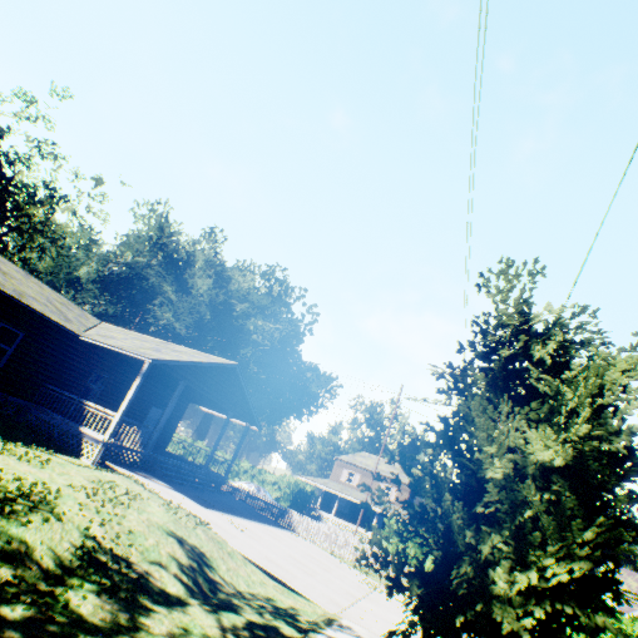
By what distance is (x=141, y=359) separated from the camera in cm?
1604

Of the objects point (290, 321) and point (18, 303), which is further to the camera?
point (290, 321)

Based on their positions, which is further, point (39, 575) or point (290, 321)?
point (290, 321)

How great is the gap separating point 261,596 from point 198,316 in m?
58.7

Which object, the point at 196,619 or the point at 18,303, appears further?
the point at 18,303

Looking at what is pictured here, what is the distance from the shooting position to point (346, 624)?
388 inches

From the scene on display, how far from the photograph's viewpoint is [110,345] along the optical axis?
16.6 metres

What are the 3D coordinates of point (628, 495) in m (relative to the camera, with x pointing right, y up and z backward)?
(3.21, -1.85, -4.13)

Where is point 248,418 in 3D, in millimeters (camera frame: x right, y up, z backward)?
(-4360, -6233, -24409)

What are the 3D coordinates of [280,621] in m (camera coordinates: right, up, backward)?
(-0.86, -6.74, -8.46)

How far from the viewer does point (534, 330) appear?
5.44 m

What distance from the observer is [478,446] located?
4327 millimetres

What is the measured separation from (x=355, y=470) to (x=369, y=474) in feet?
6.14

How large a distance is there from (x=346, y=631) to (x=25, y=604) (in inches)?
293

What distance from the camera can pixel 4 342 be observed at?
1936 cm

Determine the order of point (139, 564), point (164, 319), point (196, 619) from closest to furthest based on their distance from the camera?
point (196, 619)
point (139, 564)
point (164, 319)

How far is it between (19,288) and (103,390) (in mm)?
6509

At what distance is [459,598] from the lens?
4.20 metres

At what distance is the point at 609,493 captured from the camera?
463 cm

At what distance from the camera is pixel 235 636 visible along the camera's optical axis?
680 cm

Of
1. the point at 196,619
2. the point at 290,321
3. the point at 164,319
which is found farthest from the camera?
the point at 290,321

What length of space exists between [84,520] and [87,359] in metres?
13.6

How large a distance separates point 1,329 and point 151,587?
61.8ft
